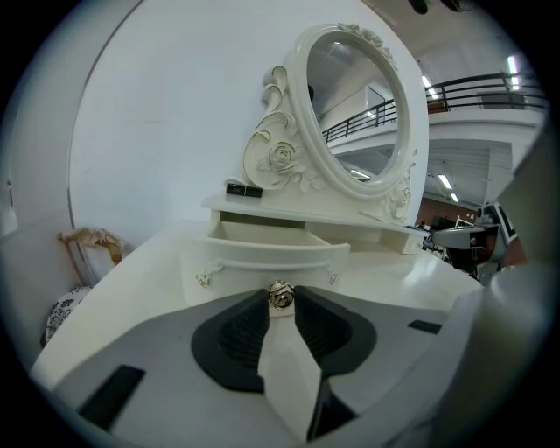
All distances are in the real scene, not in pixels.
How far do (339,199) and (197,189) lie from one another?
36.7 centimetres

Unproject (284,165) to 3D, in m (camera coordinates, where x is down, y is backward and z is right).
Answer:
(-0.123, -0.275, 0.013)

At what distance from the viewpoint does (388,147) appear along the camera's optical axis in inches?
93.97

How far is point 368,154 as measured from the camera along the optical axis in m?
3.352

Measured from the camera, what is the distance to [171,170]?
249 millimetres

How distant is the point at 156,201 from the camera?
0.853 feet

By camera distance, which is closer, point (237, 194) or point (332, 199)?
point (237, 194)

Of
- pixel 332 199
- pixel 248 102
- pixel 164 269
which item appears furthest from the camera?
pixel 332 199

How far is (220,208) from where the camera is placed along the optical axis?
0.161 m

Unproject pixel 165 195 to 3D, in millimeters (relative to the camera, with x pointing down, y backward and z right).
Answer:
(-65, -262, -277)

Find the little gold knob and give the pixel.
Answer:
(280,295)

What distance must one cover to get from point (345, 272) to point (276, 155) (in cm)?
27.4

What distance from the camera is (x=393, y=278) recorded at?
0.220 meters

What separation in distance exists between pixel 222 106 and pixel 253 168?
169 mm

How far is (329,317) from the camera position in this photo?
0.062 metres

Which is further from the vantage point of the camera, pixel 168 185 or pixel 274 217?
pixel 168 185

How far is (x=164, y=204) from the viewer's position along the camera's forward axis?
10.55 inches

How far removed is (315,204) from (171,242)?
336 mm
